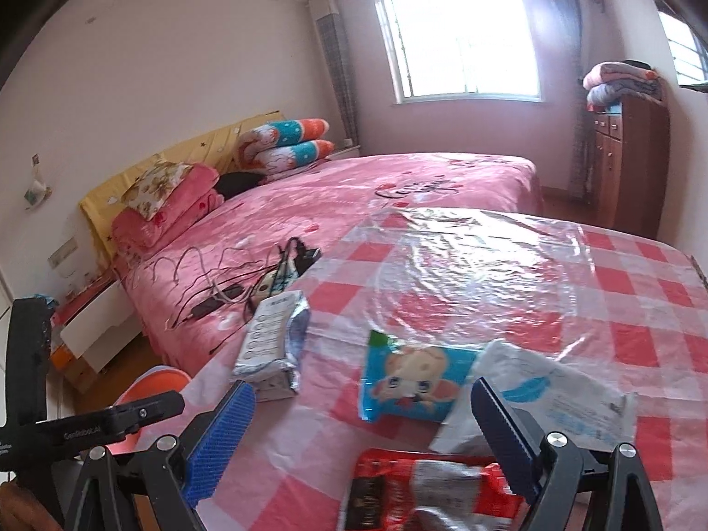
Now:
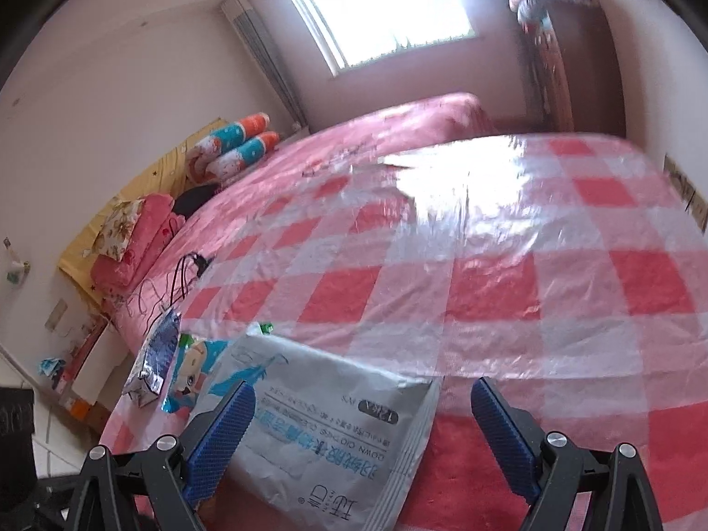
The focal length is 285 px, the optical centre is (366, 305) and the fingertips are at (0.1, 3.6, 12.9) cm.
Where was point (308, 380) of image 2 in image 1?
[578, 389]
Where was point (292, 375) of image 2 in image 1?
[568, 386]
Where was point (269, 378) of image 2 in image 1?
[554, 387]
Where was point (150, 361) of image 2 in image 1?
[290, 349]
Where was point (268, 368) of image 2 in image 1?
[551, 380]
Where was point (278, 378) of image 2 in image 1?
[560, 388]
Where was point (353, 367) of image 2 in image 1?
[598, 382]
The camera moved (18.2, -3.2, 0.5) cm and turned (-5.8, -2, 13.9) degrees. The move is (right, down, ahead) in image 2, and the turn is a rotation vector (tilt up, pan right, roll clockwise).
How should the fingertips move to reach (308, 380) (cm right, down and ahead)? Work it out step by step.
Match in image 1: (578, 389)
Lens distortion: too large to triangulate
Estimated depth: about 13.5 cm
Right of the camera: about -2.9 cm
Down from the camera: about 3.7 cm
From the fingertips = (right, down, depth) - fingertips = (-2.9, 3.7, 13.5) - (0.1, 3.6, 12.9) = (-3.0, 0.1, 0.6) cm
Between the fingers? maybe
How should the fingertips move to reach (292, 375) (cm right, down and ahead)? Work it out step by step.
Match in image 1: (568, 386)
Lens distortion: too large to triangulate
Estimated depth: about 13.9 cm
Right of the camera: about -3.8 cm
Down from the camera: about 3.6 cm
From the fingertips = (right, down, depth) - fingertips = (-3.8, 3.6, 13.9) - (0.1, 3.6, 12.9) = (-3.9, 0.0, 1.0) cm
Between the fingers? maybe
